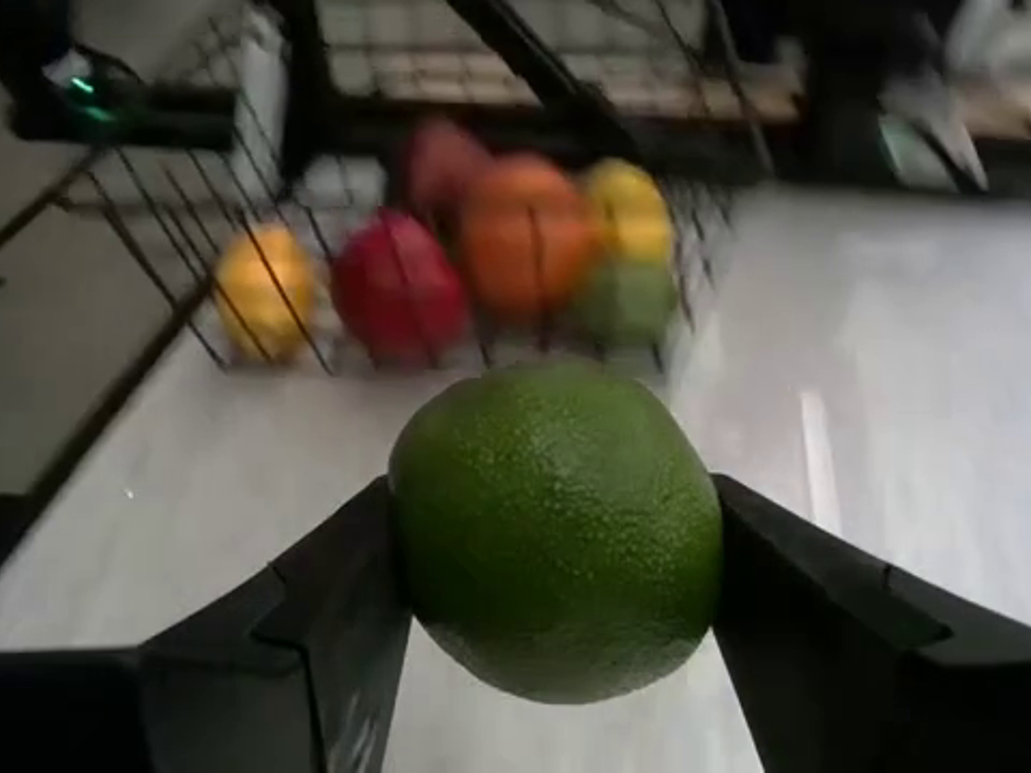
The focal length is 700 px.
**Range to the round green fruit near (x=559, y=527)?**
Maybe 82 mm.

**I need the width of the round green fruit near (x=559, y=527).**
My estimate is 42 mm.

